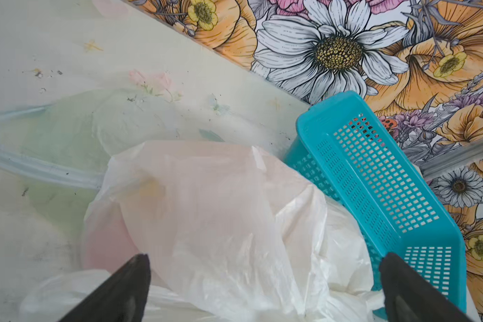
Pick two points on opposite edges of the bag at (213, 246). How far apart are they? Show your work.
Actual size ≈ 28.4 cm
Edge pixels: (81, 247), (365, 245)
Size in pixels = √((365 - 81)² + (247 - 245)²) = 284 px
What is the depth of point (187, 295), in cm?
15.6
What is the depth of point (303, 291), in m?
0.175
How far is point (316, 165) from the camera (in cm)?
34.4
